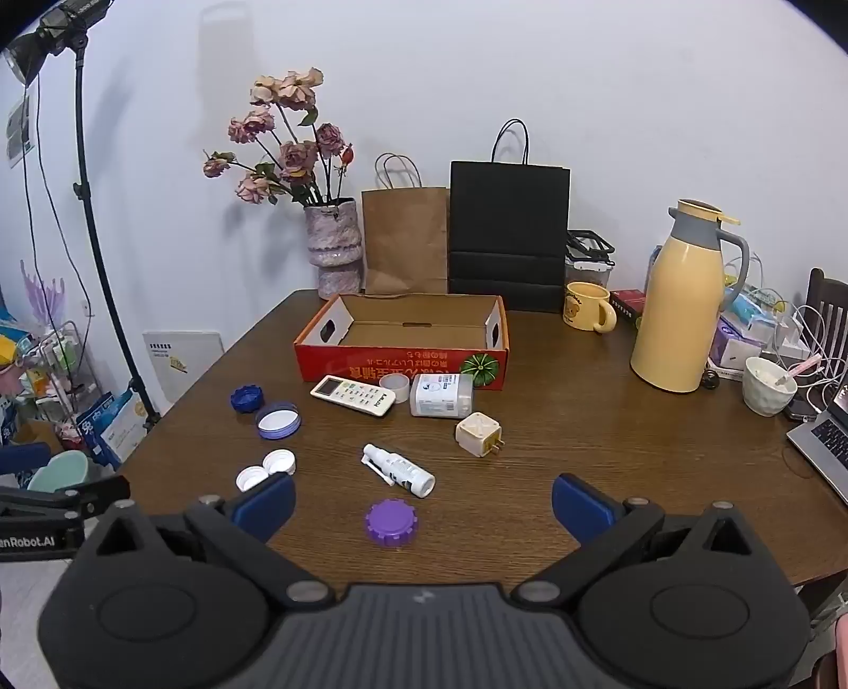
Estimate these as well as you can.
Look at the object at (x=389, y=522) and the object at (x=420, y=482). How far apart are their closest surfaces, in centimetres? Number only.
2

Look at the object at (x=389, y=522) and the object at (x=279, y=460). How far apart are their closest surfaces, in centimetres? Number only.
12

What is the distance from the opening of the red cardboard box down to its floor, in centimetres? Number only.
7

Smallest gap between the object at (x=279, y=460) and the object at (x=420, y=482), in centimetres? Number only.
9

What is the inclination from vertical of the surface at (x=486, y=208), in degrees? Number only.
4

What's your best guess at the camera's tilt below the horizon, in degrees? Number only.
28

